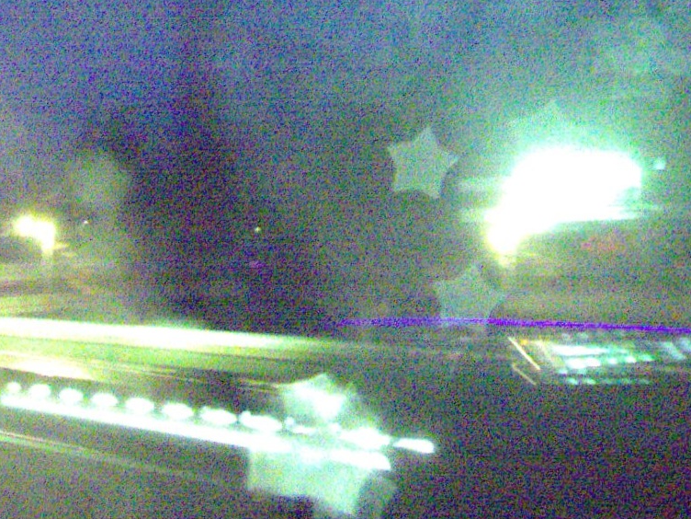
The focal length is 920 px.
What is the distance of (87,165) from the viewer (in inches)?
1797

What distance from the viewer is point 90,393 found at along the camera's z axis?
25578 millimetres

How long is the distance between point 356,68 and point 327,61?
1.06 metres

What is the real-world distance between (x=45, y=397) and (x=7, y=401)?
3.40 feet

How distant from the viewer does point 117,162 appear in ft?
159

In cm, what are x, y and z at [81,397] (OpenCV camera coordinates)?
(-710, 367, 2411)

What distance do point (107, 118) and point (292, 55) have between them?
35478 millimetres

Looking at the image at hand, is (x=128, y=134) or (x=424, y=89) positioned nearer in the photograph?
(x=424, y=89)

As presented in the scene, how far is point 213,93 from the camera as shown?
46.5 feet

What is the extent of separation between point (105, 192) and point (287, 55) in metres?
33.4

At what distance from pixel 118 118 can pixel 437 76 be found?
27.2 m

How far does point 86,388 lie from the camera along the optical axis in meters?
26.0

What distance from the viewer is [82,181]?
45780 mm

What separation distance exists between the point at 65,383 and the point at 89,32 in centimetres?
2603

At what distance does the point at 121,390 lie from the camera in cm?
2541

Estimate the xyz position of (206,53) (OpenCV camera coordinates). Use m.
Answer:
(-2.15, -3.11, 14.11)

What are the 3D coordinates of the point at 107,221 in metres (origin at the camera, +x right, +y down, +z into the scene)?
(-12.96, -2.03, 48.92)

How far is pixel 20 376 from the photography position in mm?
27506

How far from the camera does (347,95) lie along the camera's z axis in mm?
41873
